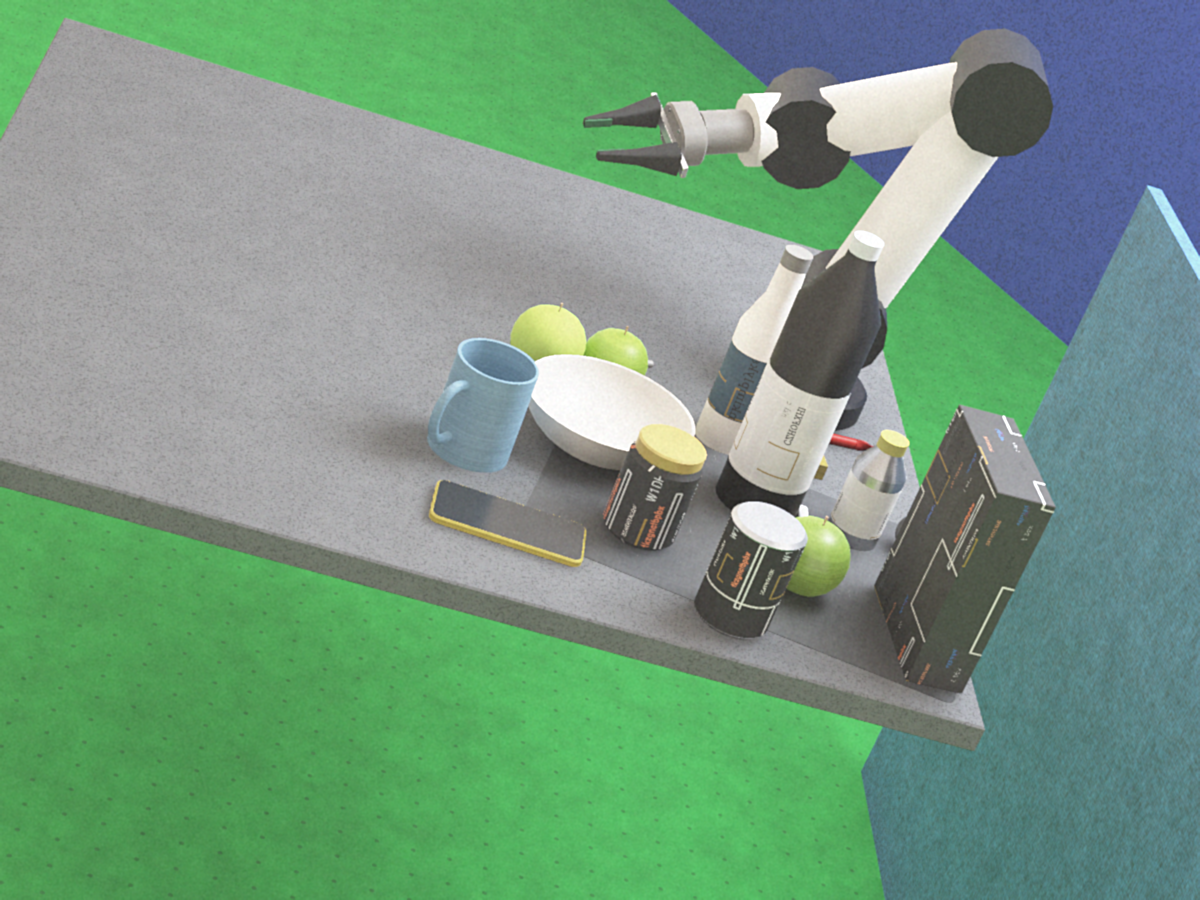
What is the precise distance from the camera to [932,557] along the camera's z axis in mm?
2245

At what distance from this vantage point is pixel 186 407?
222.6 centimetres

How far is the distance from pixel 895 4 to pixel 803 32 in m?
0.336

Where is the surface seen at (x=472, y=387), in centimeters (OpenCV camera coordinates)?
(-12.1, -5.9, 226.3)

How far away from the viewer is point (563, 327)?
2.481 meters

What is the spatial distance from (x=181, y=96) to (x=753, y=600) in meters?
1.073

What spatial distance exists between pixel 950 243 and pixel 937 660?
3412mm

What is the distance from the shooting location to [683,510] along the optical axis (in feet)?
7.449

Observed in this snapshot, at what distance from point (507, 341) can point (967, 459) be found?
1.890 ft

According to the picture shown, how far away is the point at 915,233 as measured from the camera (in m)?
2.543

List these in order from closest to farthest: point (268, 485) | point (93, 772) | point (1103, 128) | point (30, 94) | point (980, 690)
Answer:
point (268, 485), point (30, 94), point (93, 772), point (980, 690), point (1103, 128)

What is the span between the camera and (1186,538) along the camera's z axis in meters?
2.658

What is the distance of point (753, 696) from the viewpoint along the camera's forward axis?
3601mm

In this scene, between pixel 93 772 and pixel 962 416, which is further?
pixel 93 772

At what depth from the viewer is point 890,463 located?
2387 mm

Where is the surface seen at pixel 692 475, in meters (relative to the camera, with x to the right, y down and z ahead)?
(0.088, 0.024, 2.251)

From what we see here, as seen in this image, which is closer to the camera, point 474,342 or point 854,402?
point 474,342

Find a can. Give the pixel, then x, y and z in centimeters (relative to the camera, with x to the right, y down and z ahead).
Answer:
(750,570), at (13.7, 10.9, 216.0)
